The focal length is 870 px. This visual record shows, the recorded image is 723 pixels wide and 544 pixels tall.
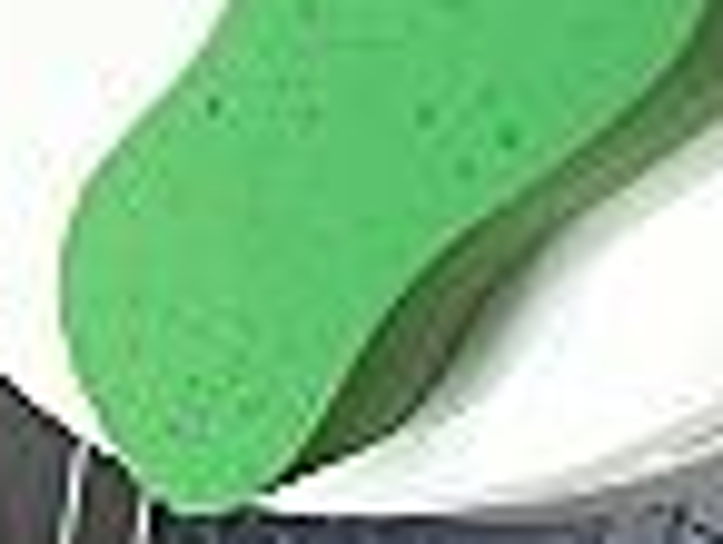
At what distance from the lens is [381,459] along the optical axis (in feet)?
0.911

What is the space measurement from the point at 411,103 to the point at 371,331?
55 mm

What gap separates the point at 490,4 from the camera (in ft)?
0.587

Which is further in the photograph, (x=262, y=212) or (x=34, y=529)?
(x=34, y=529)

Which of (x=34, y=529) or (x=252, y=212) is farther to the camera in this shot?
(x=34, y=529)

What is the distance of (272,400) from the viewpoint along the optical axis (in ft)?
0.743

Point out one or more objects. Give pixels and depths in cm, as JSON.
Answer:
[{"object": "sponge", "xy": [401, 113], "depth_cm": 19.4}]

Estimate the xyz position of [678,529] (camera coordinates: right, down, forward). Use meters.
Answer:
(0.244, 0.197, 0.684)

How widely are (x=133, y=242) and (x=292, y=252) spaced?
0.195ft

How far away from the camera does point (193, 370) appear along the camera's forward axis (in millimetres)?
241

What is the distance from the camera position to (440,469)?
26.7 cm

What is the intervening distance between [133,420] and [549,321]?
123 mm

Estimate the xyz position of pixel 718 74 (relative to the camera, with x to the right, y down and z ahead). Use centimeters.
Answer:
(7.6, -4.3, 18.4)

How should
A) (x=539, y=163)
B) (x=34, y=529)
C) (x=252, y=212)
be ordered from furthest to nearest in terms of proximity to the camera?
(x=34, y=529) > (x=252, y=212) > (x=539, y=163)

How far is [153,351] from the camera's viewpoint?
249 mm

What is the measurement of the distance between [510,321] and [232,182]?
86mm

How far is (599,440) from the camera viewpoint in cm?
23.9

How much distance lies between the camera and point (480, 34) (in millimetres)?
181
